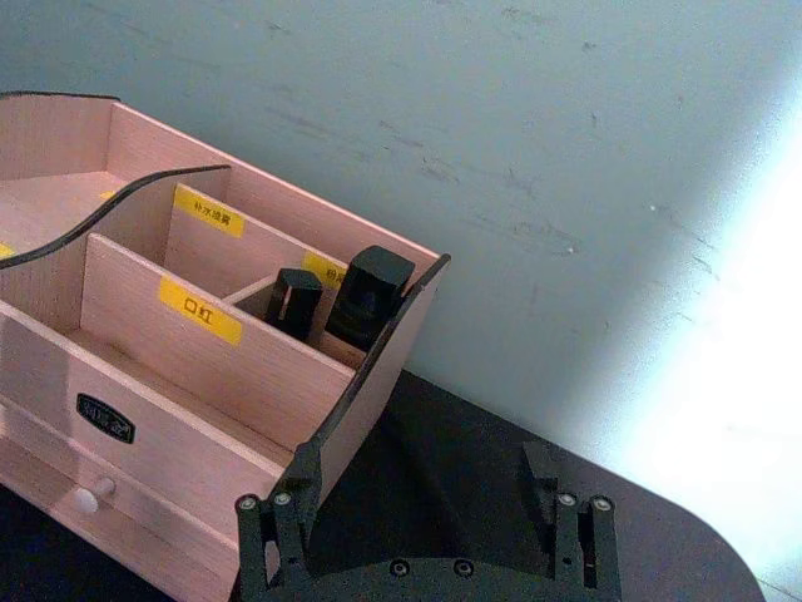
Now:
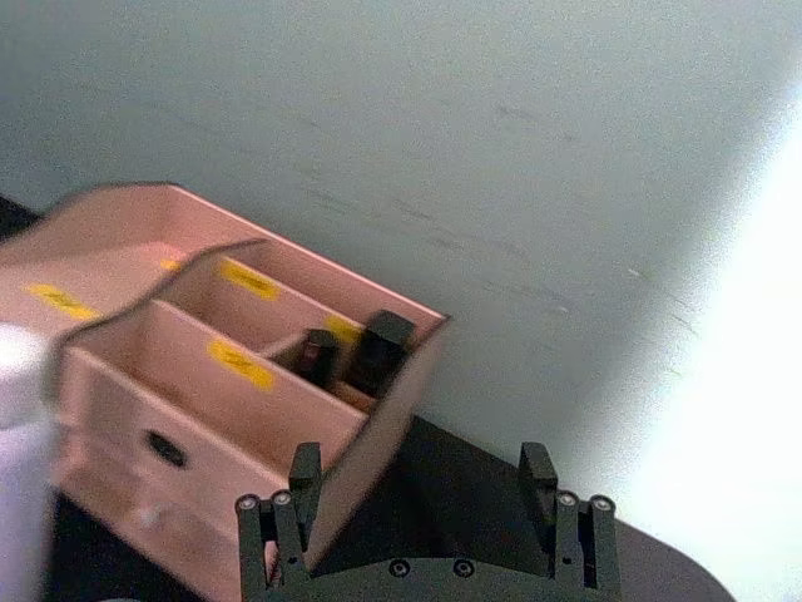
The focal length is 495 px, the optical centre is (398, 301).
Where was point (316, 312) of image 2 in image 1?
[292, 250]
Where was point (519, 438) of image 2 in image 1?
[514, 391]
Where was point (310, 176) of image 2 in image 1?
[279, 93]
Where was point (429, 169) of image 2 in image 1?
[420, 86]
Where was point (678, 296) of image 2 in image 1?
[699, 234]
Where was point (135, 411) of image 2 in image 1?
[67, 373]
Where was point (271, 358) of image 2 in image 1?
[238, 304]
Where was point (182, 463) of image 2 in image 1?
[130, 436]
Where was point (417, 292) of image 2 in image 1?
[405, 232]
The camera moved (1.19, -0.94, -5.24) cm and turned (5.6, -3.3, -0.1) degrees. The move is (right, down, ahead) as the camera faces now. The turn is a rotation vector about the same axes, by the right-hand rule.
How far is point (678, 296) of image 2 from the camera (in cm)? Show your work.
Same point in image 1: (699, 234)
Lens distortion: small
Without the rotation = (699, 234) rotated by (-5.6, 3.3, 0.1) degrees = (737, 282)
Parallax in x = 737 - 678 = 59 px
Pixels from centre = 737 - 398 = 339 px
Depth = (focal length × move right - pixels from centre × move ahead) / parallax = (495 × 1.19 - 339 × (-5.24)) / 59 = (589.05 - (-1776.36)) / 59 = 2365.41 / 59 = 40.1 cm
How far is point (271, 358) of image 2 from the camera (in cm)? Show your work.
Same point in image 1: (238, 304)
Lens distortion: small
Without the rotation = (238, 304) rotated by (-5.6, 3.3, 0.1) degrees = (268, 352)
Parallax in y = 352 - 358 = -6 px, too small to triangulate
Depth by eye ≈ 31.2 cm
